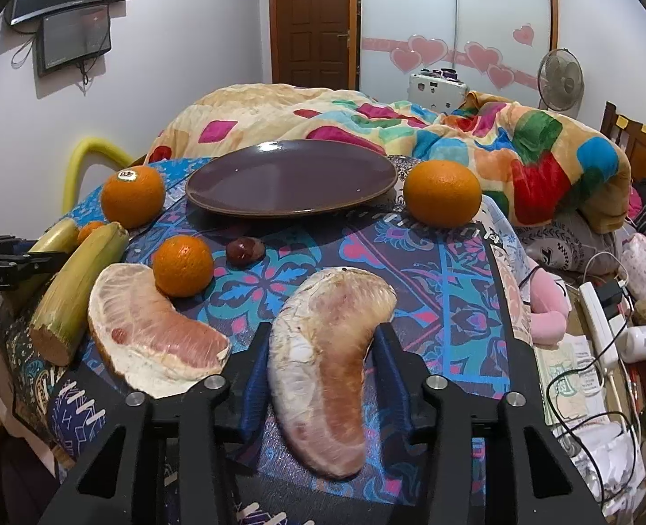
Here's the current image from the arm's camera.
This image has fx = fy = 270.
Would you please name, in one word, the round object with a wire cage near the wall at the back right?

Fan

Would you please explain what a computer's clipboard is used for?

A clipboard temporarily holds copied or cut data so that it can be pasted elsewhere.

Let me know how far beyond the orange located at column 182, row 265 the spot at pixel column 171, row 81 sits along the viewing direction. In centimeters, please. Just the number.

111.7

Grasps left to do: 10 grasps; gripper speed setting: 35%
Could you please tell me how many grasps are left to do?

There are 10 grasps left to do.

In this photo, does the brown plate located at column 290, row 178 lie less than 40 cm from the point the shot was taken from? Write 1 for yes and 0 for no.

1

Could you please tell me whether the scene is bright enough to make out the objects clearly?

Yes, the scene is well lit and the objects are easy to make out.

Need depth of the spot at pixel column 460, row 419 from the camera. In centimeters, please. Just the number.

5.6

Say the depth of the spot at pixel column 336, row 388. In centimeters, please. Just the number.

9.0

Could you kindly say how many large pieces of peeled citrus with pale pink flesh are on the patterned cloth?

Two pieces

